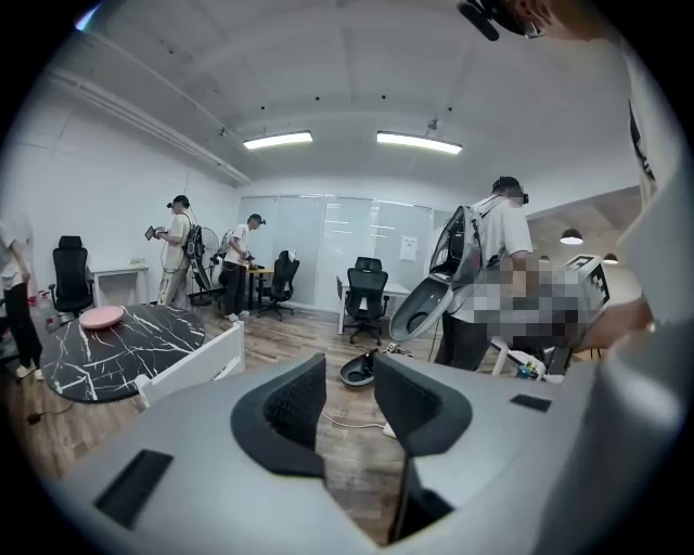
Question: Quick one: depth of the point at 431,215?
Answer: 298.6 centimeters.

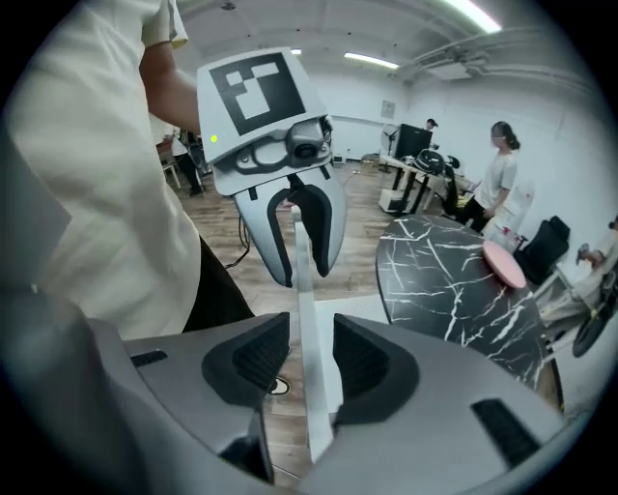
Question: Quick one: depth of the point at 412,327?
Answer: 23.3 centimeters.

